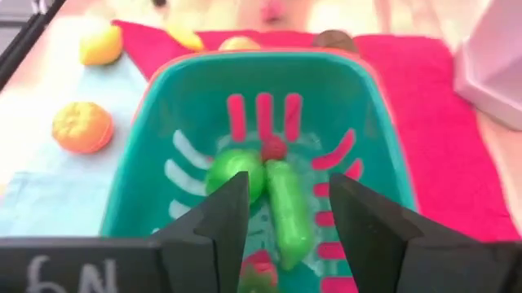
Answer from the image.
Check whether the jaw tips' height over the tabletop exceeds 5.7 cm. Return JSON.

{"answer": true}

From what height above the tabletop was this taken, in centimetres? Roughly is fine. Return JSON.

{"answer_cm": 24}

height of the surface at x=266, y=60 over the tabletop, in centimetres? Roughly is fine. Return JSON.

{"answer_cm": 9}

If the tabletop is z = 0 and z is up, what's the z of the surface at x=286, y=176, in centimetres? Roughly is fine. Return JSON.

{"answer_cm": 3}

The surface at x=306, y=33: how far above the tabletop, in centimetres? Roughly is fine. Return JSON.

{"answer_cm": 0}

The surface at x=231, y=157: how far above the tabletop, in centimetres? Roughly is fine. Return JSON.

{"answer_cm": 5}

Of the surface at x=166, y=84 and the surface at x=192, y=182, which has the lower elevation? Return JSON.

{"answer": "surface at x=192, y=182"}

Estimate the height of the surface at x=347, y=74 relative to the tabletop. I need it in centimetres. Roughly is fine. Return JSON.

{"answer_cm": 9}

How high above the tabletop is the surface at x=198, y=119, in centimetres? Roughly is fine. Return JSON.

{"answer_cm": 4}

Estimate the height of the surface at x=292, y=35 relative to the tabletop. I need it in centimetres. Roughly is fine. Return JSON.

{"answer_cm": 0}

